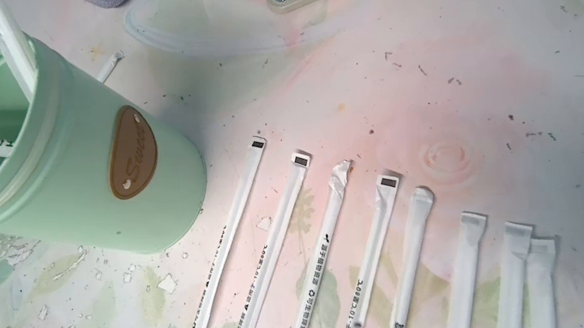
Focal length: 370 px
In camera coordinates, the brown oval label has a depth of 9.4 inches.
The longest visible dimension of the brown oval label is 2.1 inches.
